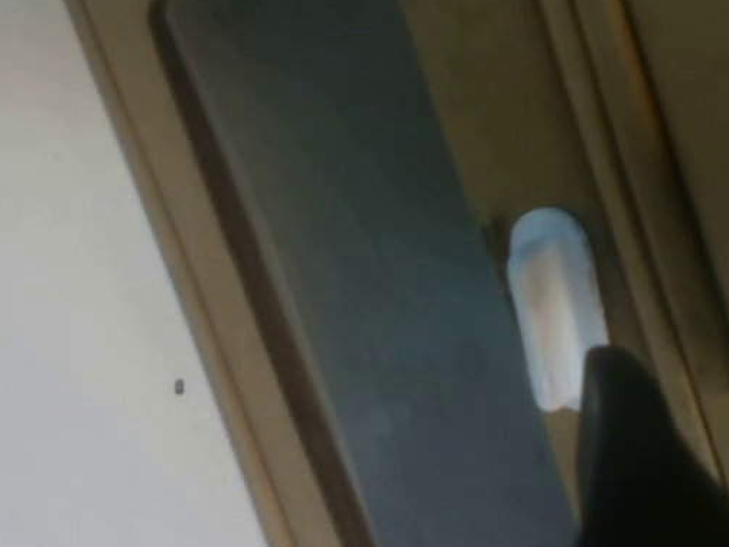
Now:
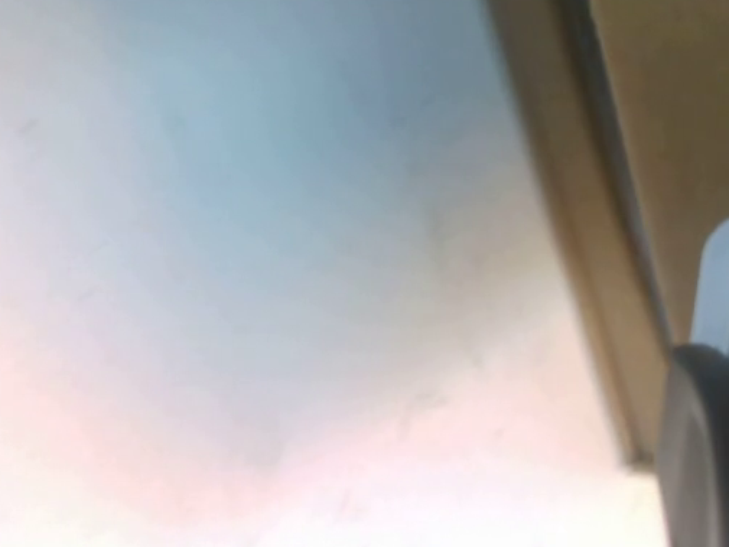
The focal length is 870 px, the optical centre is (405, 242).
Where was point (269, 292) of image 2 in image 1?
out of view
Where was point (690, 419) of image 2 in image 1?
on the gripper
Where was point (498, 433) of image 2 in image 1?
out of view
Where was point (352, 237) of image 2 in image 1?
out of view
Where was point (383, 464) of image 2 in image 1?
out of view
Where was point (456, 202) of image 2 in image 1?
out of view
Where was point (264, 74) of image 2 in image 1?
out of view
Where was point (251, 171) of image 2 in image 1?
out of view
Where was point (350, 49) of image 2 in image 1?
out of view
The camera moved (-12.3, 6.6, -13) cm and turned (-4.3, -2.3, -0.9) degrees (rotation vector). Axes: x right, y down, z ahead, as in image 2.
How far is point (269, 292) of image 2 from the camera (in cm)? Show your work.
Same point in image 1: out of view, so can't triangulate
Depth by eye ≈ 26.2 cm
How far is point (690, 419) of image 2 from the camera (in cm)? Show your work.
Same point in image 1: it moves with the camera, so can't triangulate
Depth by eye ≈ 10.1 cm
